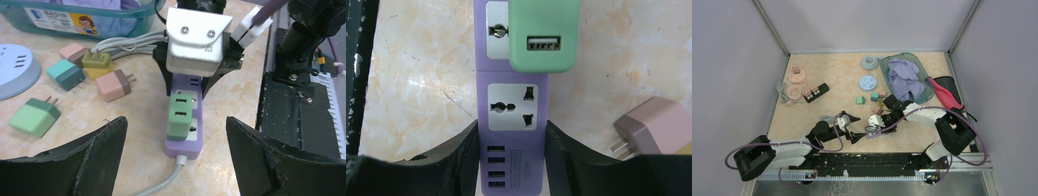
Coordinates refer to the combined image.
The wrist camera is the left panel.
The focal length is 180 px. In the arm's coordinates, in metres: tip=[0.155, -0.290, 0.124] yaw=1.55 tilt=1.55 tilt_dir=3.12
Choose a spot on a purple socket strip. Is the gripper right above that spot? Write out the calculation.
Purple socket strip: pixel (182, 145)
Spot straight below the gripper: (173, 165)
Error right in the image: about 0.012 m
Error up in the image: about 0.015 m
Image right, in the arm's axes = (cos(yaw), sin(yaw)) = (cos(1.55), sin(1.55)) = (0.021, 1.000)
Image up, in the arm's axes = (-sin(yaw), cos(yaw)) = (-1.000, 0.021)
Move = error right * image right + error up * image up = 0.012 * (0.021, 1.000) + 0.015 * (-1.000, 0.021) = (-0.015, 0.012) m
New position = tip + move = (0.155, -0.290) + (-0.015, 0.012) = (0.140, -0.278) m
Length of the move = sqrt((-0.015)^2 + 0.012^2) = 0.019 m
Lined up (within 0.02 m)? 0.019 < 0.02, so yes
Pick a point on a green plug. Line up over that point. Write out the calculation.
Green plug: pixel (180, 114)
Spot straight below the gripper: (173, 165)
Error right in the image: about 0.006 m
Error up in the image: about 0.031 m
Image right, in the arm's axes = (cos(yaw), sin(yaw)) = (cos(1.55), sin(1.55)) = (0.021, 1.000)
Image up, in the arm's axes = (-sin(yaw), cos(yaw)) = (-1.000, 0.021)
Move = error right * image right + error up * image up = 0.006 * (0.021, 1.000) + 0.031 * (-1.000, 0.021) = (-0.031, 0.007) m
New position = tip + move = (0.155, -0.290) + (-0.031, 0.007) = (0.124, -0.283) m
Length of the move = sqrt((-0.031)^2 + 0.007^2) = 0.032 m
Lined up before moving (within 0.02 m)? 0.032 >= 0.02, so no
